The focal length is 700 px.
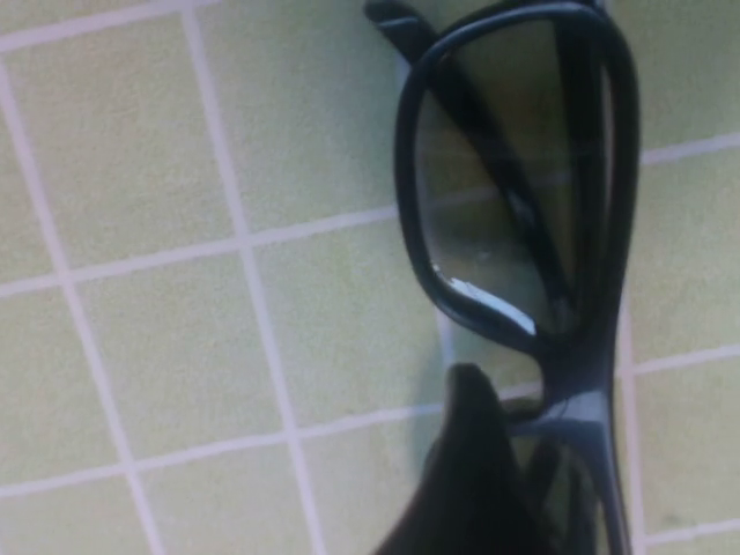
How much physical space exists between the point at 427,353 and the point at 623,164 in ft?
0.203

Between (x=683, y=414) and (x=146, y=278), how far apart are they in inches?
5.31

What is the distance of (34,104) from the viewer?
5.88 inches

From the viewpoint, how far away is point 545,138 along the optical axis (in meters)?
0.156

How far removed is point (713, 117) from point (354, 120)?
8.0cm

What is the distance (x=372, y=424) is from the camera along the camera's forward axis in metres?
0.174

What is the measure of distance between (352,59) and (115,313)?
3.10 inches

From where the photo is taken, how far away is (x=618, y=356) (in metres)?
0.172

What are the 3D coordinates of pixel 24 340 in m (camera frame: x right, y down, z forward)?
(-0.080, 0.011, 0.164)

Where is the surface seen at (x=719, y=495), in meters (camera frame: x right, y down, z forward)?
(0.092, 0.053, 0.184)

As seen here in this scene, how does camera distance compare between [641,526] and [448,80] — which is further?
[641,526]

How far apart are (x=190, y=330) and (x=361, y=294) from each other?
4.1 cm

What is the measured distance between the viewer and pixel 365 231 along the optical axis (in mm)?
161

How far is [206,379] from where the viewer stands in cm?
16.9

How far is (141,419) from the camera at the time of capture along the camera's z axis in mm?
171

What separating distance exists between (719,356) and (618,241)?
42mm

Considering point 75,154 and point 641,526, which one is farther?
point 641,526

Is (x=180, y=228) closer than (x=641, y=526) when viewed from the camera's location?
Yes

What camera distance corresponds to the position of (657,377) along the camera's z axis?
0.570 feet

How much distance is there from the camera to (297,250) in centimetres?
16.1

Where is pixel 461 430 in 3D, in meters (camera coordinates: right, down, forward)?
(0.012, 0.018, 0.091)
